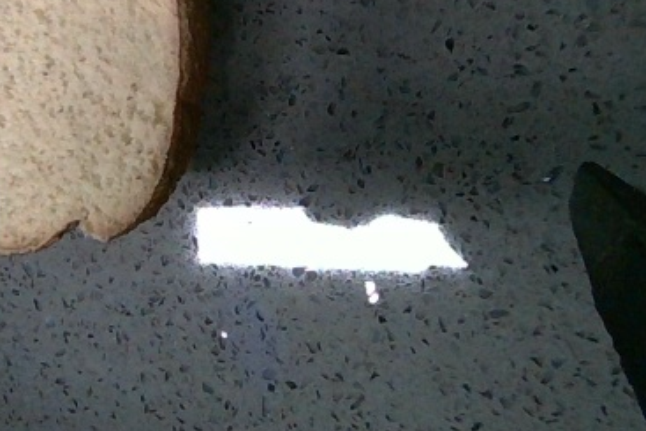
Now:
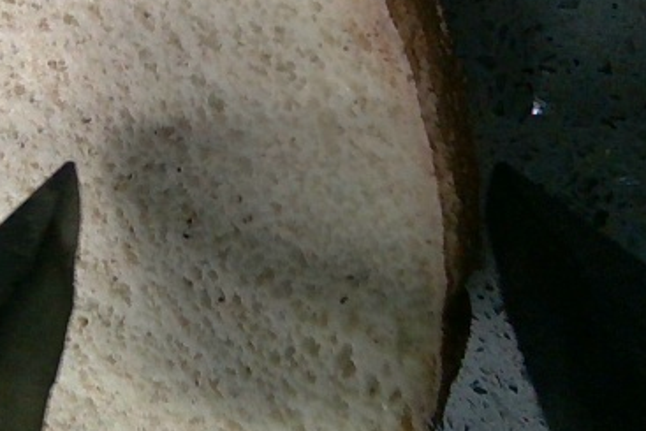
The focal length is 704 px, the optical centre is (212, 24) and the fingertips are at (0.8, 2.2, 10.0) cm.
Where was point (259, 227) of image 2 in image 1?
[88, 63]
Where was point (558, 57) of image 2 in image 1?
[276, 4]
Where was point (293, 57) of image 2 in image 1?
out of view
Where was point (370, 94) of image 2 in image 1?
out of view
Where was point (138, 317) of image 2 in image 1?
[8, 134]
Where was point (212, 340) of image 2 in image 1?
[52, 138]
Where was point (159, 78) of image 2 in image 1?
out of view
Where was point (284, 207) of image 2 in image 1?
[103, 48]
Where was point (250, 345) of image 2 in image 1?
[75, 135]
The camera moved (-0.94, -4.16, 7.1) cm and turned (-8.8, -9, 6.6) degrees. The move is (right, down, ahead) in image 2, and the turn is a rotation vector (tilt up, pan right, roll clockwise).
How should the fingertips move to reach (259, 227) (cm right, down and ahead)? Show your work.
Match in image 1: (88, 63)
Lens distortion: small
Without the rotation = (88, 63) rotated by (8.8, 9, -6.6) degrees = (199, -38)
Shift in y = -38 - 227 = -265 px
Pixels from centre = -38 - 24 = -62 px
Depth = (focal length · move down - pixels from centre · move ahead) / shift = (704 · (-4.16) - (-62) · 7.1) / (-265) = (-2928.64 - (-440.2)) / (-265) = -2488.44 / (-265) = 9.4 cm
Right of the camera = (x - centre x) · depth / focal length = (259 - 212) · 9.4 / 704 = 0.6 cm
Down from the camera = (y - centre y) · depth / focal length = (227 - 24) · 9.4 / 704 = 2.7 cm
From the fingertips = (right, down, depth) - fingertips = (0.6, 2.7, 9.4) - (0.8, 2.2, 10.0) = (-0.2, 0.5, -0.6) cm
Between the fingers? yes
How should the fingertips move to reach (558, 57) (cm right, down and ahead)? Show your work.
Match in image 1: (276, 4)
Lens distortion: small
Without the rotation = (276, 4) rotated by (8.8, 9, -6.6) degrees = (383, -122)
Shift in y = -122 - 57 = -179 px
Pixels from centre = -122 - 24 = -146 px
Depth = (focal length · move down - pixels from centre · move ahead) / shift = (704 · (-4.16) - (-146) · 7.1) / (-179) = (-2928.64 - (-1036.6)) / (-179) = -1892.04 / (-179) = 10.6 cm
Right of the camera = (x - centre x) · depth / focal length = (558 - 212) · 10.6 / 704 = 5.2 cm
Down from the camera = (y - centre y) · depth / focal length = (57 - 24) · 10.6 / 704 = 0.5 cm
From the fingertips = (right, down, depth) - fingertips = (5.2, 0.5, 10.6) - (0.8, 2.2, 10.0) = (4.4, -1.7, 0.6) cm
Between the fingers? maybe
